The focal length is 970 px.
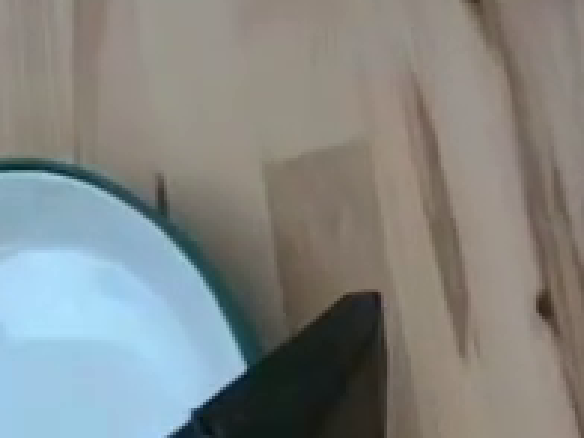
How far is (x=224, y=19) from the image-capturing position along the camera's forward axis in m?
0.373

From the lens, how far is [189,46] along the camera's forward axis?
0.381m

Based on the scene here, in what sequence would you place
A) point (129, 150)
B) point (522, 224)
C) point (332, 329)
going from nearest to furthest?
point (332, 329) < point (522, 224) < point (129, 150)

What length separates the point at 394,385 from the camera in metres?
0.323

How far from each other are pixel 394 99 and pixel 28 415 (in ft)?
0.626

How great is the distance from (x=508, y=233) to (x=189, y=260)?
10.6 centimetres

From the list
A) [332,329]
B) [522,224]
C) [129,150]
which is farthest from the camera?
[129,150]

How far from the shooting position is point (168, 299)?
35.5 centimetres

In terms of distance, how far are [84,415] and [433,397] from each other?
140 mm

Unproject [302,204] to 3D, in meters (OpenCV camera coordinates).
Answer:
(0.005, -0.006, 0.348)

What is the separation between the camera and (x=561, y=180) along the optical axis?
0.971 feet

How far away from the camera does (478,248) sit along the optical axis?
1.017 feet

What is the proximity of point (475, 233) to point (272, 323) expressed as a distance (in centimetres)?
8.3

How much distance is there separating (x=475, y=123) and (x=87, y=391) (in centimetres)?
17.9

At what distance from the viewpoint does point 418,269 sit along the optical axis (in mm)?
322

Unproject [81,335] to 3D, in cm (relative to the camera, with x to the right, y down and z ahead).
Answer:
(-7.8, 4.3, 38.5)

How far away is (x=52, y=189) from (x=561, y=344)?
0.193 meters

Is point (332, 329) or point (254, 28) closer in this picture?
point (332, 329)

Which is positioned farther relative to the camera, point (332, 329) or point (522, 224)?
point (522, 224)

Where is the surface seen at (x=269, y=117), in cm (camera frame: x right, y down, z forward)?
(-0.7, -3.7, 35.9)

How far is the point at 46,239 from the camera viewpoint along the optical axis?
0.391 m

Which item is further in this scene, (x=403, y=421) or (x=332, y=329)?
(x=403, y=421)

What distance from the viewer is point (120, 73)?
0.399 m
